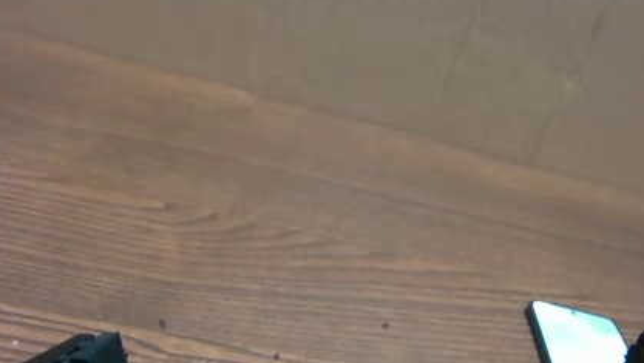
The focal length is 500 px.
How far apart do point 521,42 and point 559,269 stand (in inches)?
10.81

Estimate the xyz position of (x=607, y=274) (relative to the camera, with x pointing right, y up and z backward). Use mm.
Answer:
(274, -89, -460)

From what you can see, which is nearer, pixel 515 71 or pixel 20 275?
pixel 20 275

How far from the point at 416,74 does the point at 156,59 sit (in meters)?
0.305

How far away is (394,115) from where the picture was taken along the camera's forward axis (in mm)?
620

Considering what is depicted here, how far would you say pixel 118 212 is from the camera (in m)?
0.368

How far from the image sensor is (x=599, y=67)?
58.0cm

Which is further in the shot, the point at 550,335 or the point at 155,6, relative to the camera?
the point at 155,6

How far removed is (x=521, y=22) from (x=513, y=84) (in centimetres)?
7.3

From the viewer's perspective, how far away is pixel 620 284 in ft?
1.476

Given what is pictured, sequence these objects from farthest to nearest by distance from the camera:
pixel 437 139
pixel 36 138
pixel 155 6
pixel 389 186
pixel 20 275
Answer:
pixel 437 139
pixel 155 6
pixel 389 186
pixel 36 138
pixel 20 275

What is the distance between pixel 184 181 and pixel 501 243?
28.9 centimetres

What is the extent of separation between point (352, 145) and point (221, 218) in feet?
0.679

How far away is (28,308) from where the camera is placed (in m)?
0.284

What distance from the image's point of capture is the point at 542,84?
23.34 inches

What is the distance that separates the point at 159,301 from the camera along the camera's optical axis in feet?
1.015

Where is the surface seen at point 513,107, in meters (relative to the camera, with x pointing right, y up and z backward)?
(0.238, 0.092, -0.608)

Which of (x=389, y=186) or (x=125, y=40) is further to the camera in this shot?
(x=125, y=40)

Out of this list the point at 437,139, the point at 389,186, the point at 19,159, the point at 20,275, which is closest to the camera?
the point at 20,275

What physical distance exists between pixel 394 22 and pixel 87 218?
0.384 meters

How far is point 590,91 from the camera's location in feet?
1.950

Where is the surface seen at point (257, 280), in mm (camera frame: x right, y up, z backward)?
(-43, -67, -343)

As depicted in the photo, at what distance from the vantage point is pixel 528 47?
573 millimetres
